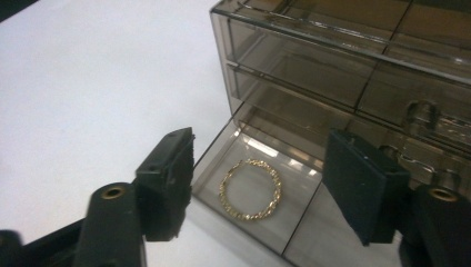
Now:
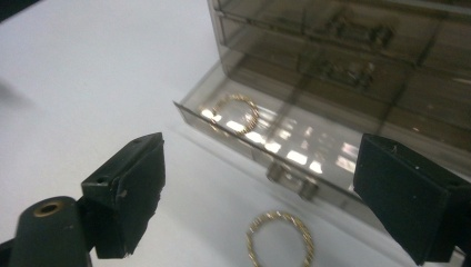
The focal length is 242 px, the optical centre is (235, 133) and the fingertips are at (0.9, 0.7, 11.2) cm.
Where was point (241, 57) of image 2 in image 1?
[251, 109]
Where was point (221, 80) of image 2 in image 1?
[231, 135]
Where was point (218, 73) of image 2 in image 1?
[229, 130]
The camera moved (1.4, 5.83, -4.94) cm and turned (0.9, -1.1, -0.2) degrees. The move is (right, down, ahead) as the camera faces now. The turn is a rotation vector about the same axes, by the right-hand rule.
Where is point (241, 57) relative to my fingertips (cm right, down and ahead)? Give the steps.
In image 1: (251, 109)
Lens distortion: small
With the camera's turn undone = (251, 109) rotated by (-0.9, 1.1, 0.2) degrees = (256, 113)
Disparity in y = 113 − 57 = 56 px
Pixels from centre = 113 − 133 = -20 px
Depth = (focal length × move down − pixels from centre × move ahead) ÷ disparity = (242 × 5.83 − (-20) × (-4.94)) ÷ 56 = (1410.86 − 98.8) ÷ 56 = 1312.06 ÷ 56 = 23.4 cm
Right of the camera = (x − centre x) × depth ÷ focal length = (241 − 235) × 23.4 ÷ 242 = 0.6 cm
Down from the camera = (y − centre y) × depth ÷ focal length = (57 − 133) × 23.4 ÷ 242 = -7.3 cm
From the fingertips = (right, down, depth) − fingertips = (0.6, -7.3, 23.4) − (0.9, 0.7, 11.2) = (-0.3, -8.0, 12.2) cm
Between the fingers? no
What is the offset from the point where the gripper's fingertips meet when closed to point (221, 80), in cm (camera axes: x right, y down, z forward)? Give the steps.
In image 1: (231, 135)
Lens distortion: small
With the camera's turn undone = (231, 135) rotated by (-0.9, 1.1, 0.2) degrees = (236, 139)
Disparity in y = 139 − 80 = 59 px
Pixels from centre = 139 − 133 = 6 px
Depth = (focal length × move down − pixels from centre × move ahead) ÷ disparity = (242 × 5.83 − 6 × (-4.94)) ÷ 59 = (1410.86 − (-29.64)) ÷ 59 = 1440.5 ÷ 59 = 24.4 cm
Right of the camera = (x − centre x) × depth ÷ focal length = (221 − 235) × 24.4 ÷ 242 = -1.4 cm
Down from the camera = (y − centre y) × depth ÷ focal length = (80 − 133) × 24.4 ÷ 242 = -5.3 cm
From the fingertips = (right, down, depth) − fingertips = (-1.4, -5.3, 24.4) − (0.9, 0.7, 11.2) = (-2.3, -6.0, 13.2) cm
Between the fingers? no
